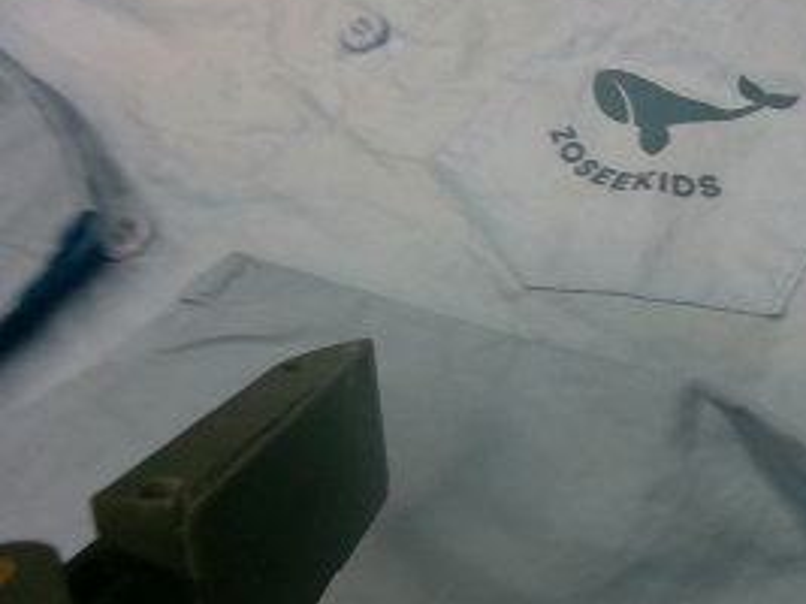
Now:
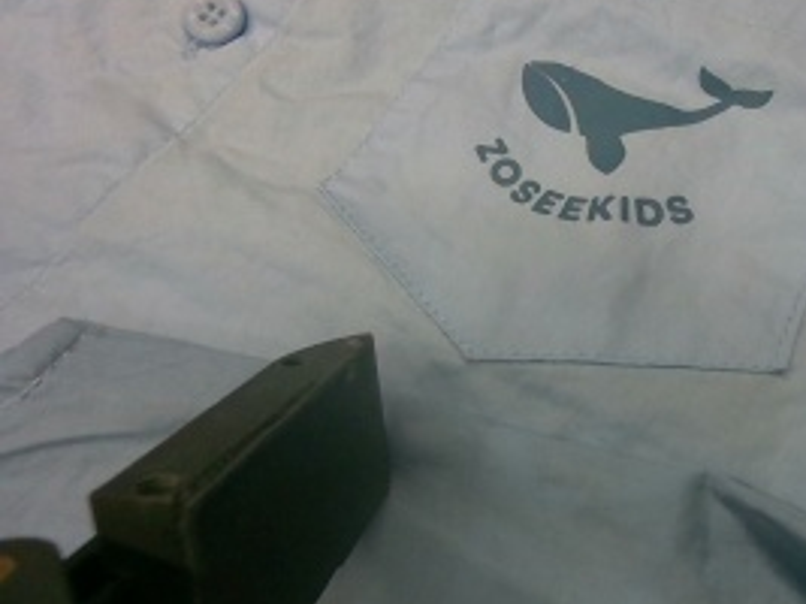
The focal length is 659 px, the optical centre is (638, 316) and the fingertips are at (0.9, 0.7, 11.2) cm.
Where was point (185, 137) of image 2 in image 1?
[332, 117]
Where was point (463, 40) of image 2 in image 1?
[550, 51]
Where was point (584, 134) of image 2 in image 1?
[638, 125]
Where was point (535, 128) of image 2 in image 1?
[599, 119]
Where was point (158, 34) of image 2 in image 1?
[320, 42]
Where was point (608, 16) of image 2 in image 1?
[668, 34]
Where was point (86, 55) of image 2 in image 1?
[268, 56]
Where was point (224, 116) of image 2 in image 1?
[363, 102]
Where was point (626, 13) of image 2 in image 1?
[683, 32]
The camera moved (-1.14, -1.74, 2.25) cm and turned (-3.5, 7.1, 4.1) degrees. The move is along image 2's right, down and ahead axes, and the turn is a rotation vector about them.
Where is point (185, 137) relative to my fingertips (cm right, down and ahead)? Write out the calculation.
Match in image 1: (332, 117)
Lens distortion: small
With the camera's turn undone = (332, 117) rotated by (3.5, -7.1, -4.1) degrees = (202, 84)
Parallax in y = 84 - 137 = -53 px
Pixels from centre = 84 - 316 = -232 px
Depth = (focal length * move down - pixels from centre * move ahead) / parallax = (659 * (-1.74) - (-232) * 2.25) / (-53) = (-1146.66 - (-522)) / (-53) = -624.66 / (-53) = 11.8 cm
Right of the camera = (x - centre x) * depth / focal length = (185 - 638) * 11.8 / 659 = -8.1 cm
Down from the camera = (y - centre y) * depth / focal length = (137 - 316) * 11.8 / 659 = -3.2 cm
Offset = (right, down, depth) - fingertips = (-8.1, -3.2, 11.8) - (0.9, 0.7, 11.2) = (-9.0, -3.9, 0.6) cm
Would closing now pinch that exact spot? no
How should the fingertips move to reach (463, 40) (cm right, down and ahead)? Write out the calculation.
Match in image 1: (550, 51)
Lens distortion: small
With the camera's turn undone = (550, 51) rotated by (3.5, -7.1, -4.1) degrees = (440, 5)
Parallax in y = 5 - 40 = -35 px
Pixels from centre = 5 - 316 = -311 px
Depth = (focal length * move down - pixels from centre * move ahead) / parallax = (659 * (-1.74) - (-311) * 2.25) / (-35) = (-1146.66 - (-699.75)) / (-35) = -446.91 / (-35) = 12.8 cm
Right of the camera = (x - centre x) * depth / focal length = (463 - 638) * 12.8 / 659 = -3.4 cm
Down from the camera = (y - centre y) * depth / focal length = (40 - 316) * 12.8 / 659 = -5.4 cm
Offset = (right, down, depth) - fingertips = (-3.4, -5.4, 12.8) - (0.9, 0.7, 11.2) = (-4.3, -6.1, 1.6) cm
Would closing now pinch that exact spot? no
